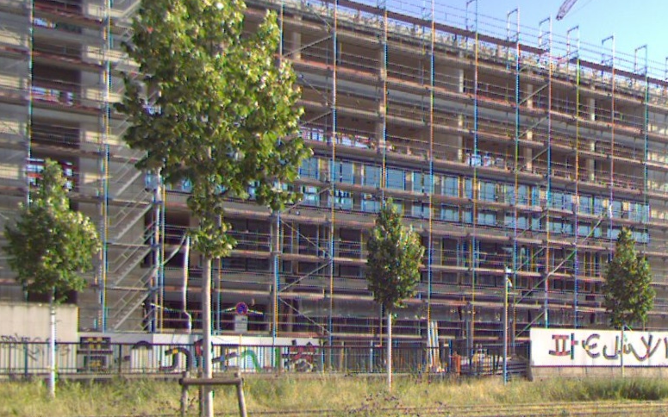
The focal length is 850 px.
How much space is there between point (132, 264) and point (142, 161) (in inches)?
1405

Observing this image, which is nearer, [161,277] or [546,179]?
[161,277]

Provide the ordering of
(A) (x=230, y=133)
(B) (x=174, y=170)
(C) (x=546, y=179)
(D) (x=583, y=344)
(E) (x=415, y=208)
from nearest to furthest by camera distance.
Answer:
(B) (x=174, y=170) < (A) (x=230, y=133) < (D) (x=583, y=344) < (E) (x=415, y=208) < (C) (x=546, y=179)

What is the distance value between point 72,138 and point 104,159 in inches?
166

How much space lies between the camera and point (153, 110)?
30.3 ft

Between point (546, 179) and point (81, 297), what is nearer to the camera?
point (81, 297)

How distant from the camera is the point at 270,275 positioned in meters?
47.7

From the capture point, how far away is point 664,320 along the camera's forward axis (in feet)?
195

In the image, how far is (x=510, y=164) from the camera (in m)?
55.3

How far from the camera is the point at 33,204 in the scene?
23562 millimetres

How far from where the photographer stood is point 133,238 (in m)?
43.2

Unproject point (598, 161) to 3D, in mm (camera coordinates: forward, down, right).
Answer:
(64606, -3643, 20466)

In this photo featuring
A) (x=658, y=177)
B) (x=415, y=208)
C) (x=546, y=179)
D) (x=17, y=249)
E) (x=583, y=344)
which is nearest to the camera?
(x=17, y=249)

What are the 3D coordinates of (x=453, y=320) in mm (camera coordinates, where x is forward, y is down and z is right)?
(51576, 6588, 7367)

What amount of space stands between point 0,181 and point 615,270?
27.5 meters

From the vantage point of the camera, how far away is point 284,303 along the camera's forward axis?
47.8m

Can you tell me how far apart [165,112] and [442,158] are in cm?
4284

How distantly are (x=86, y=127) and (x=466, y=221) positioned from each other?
73.0ft

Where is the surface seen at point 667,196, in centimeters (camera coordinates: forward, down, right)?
(6081, -106, 2474)

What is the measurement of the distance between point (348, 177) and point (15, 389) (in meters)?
28.3

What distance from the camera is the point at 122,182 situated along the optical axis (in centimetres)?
4523

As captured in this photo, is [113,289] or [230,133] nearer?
[230,133]

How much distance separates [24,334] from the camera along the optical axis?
3065 cm
